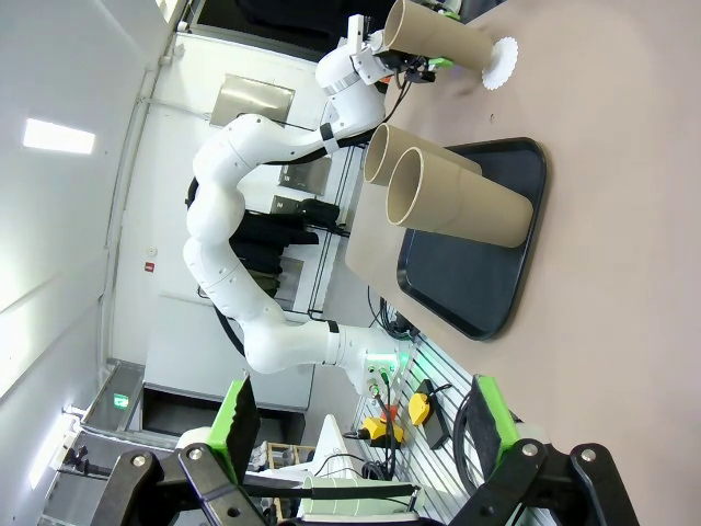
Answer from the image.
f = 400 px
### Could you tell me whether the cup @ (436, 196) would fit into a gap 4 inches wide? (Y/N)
Y

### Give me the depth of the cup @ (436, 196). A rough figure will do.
The z-distance from the camera to the cup @ (436, 196) is 38 centimeters.

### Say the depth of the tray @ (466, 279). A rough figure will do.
The depth of the tray @ (466, 279) is 55 centimeters.

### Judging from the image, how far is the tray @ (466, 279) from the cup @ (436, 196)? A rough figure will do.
The distance of the tray @ (466, 279) from the cup @ (436, 196) is about 20 centimeters.

